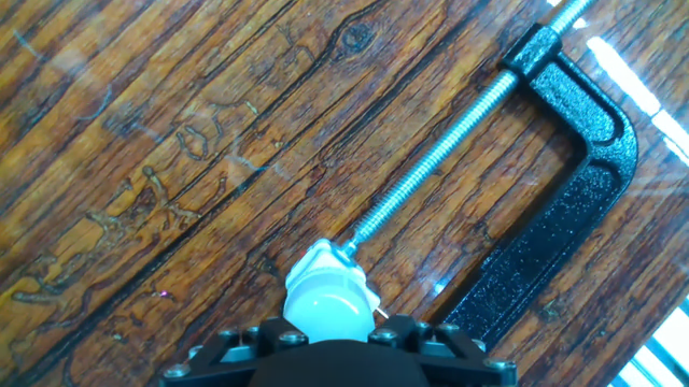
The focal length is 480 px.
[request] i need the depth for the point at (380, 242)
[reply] I'd estimate 14.2 in.
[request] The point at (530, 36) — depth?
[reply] That's 13.2 in.
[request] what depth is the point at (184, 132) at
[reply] The depth is 13.7 in.
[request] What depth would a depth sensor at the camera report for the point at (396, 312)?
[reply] It's about 14.3 in away.
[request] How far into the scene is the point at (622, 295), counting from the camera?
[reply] Estimated at 14.7 in.
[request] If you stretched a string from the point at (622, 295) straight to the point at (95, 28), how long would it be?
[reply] approx 17.0 in
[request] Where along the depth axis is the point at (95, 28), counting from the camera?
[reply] The point at (95, 28) sits about 13.4 in away.
